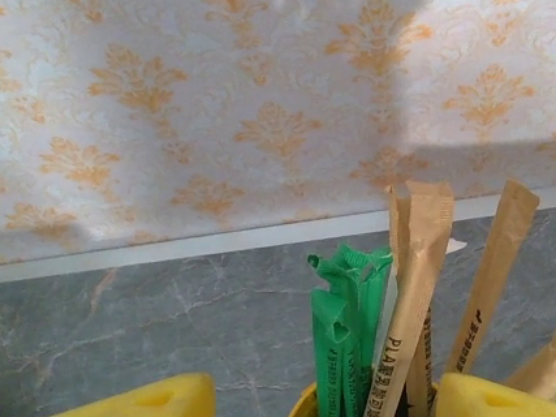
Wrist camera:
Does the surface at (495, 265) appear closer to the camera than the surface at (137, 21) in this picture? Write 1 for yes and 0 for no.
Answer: 1
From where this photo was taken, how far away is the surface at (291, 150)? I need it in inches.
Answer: 14.4 in
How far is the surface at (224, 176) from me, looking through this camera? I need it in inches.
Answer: 15.3 in
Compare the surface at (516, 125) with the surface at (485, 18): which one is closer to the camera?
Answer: the surface at (485, 18)
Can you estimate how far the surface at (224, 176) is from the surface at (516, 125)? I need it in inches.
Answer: 8.5 in
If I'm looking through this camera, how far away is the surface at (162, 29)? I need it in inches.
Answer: 10.9 in
